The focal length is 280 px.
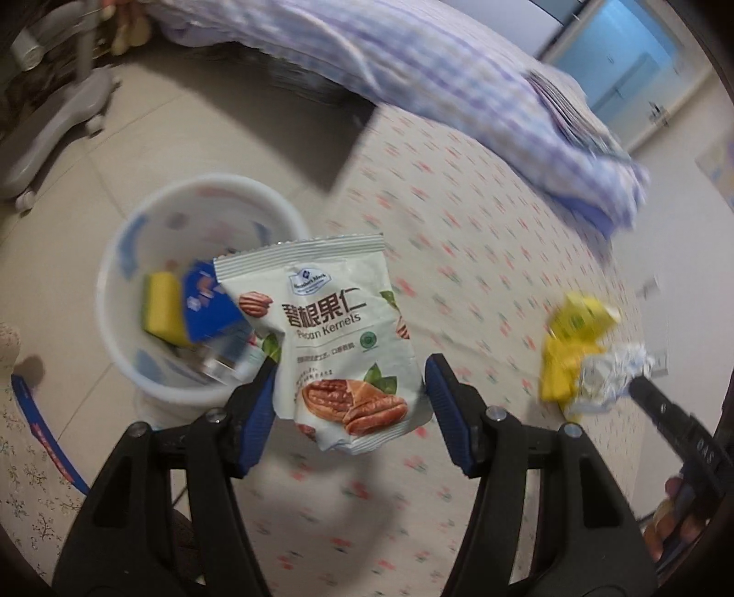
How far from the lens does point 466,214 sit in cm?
27.9

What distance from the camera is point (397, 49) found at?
359 mm

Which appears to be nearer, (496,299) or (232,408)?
(232,408)

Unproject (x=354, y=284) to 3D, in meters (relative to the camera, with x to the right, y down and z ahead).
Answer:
(-0.001, -0.002, 0.120)

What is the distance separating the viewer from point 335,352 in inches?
4.36

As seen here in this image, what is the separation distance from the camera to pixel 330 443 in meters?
0.101

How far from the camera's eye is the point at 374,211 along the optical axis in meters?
0.250

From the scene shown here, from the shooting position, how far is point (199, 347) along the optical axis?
0.901 ft

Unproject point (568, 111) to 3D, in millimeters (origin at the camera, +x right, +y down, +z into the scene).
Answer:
(361, -304, 304)

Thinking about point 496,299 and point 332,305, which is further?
point 496,299

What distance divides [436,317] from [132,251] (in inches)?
10.80

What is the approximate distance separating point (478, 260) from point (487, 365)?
10.2 cm

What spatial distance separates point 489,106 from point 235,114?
67.1 cm

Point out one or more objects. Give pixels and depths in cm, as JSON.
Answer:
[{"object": "pecan bag", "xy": [340, 335], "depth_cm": 11.3}, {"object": "white bin", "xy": [138, 368], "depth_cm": 15.5}]

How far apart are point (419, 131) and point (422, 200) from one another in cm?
13.5

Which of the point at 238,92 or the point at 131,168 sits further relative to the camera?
the point at 238,92

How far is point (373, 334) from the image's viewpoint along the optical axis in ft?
0.378

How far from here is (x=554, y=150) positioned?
30.3 centimetres
